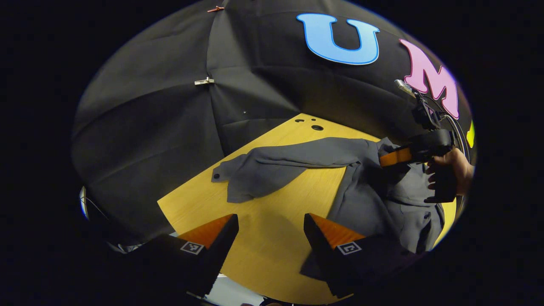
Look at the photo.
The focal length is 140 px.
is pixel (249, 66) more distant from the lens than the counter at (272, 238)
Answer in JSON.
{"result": true}
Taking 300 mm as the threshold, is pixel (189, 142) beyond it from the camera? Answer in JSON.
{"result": true}
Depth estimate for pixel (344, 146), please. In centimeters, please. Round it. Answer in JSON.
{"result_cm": 42}
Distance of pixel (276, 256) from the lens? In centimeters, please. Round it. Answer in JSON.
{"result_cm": 16}
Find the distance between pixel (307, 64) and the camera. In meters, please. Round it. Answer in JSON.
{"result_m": 0.43}
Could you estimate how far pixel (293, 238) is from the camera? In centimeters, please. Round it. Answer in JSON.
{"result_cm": 19}
